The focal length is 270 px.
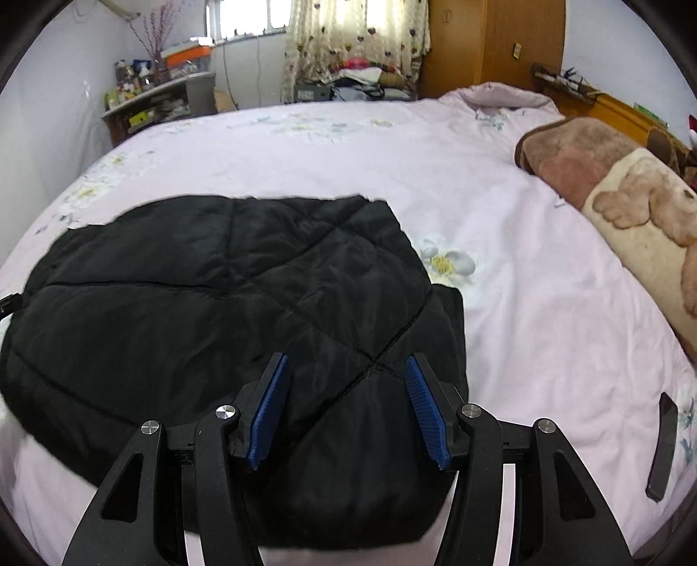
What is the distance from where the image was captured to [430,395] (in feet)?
0.277

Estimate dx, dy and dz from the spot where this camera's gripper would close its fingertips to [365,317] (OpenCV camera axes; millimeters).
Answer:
(9, -23, 10)

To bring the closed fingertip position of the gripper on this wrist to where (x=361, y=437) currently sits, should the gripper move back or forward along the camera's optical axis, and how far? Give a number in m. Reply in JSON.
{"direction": "back", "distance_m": 0.028}

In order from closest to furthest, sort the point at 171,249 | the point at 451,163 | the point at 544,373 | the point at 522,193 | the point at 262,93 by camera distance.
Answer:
the point at 171,249 < the point at 544,373 < the point at 522,193 < the point at 451,163 < the point at 262,93

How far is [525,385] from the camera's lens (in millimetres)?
173

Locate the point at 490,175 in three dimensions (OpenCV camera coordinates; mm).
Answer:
(273, -220, 421)

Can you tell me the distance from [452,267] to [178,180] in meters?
0.482

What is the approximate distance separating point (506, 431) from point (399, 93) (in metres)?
1.631

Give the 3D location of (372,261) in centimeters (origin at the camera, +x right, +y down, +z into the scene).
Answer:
(1.6, -1.9, 16.5)

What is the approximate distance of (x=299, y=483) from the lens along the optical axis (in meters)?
0.086

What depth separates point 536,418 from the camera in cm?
15.4

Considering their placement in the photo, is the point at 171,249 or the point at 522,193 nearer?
the point at 171,249

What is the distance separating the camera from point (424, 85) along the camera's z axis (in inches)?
48.96

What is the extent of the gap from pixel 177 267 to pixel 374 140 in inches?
20.16

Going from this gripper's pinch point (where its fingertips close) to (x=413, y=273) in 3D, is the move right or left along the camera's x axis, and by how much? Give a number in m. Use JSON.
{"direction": "right", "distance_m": 0.041}

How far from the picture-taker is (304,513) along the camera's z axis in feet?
0.257

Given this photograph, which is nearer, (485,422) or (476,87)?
(485,422)

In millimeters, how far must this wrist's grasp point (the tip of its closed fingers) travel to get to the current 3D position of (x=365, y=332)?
19

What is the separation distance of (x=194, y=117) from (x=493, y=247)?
1.643m

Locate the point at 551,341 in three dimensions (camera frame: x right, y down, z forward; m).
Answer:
(0.197, 0.048, 0.199)

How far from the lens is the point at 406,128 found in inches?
23.21

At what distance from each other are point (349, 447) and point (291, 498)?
0.109 ft

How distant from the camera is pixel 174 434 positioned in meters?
0.064

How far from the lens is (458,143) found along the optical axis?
0.536m

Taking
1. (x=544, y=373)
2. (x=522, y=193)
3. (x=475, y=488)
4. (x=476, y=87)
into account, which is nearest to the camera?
(x=475, y=488)

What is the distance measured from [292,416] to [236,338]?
4.7cm

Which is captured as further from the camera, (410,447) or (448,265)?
(448,265)
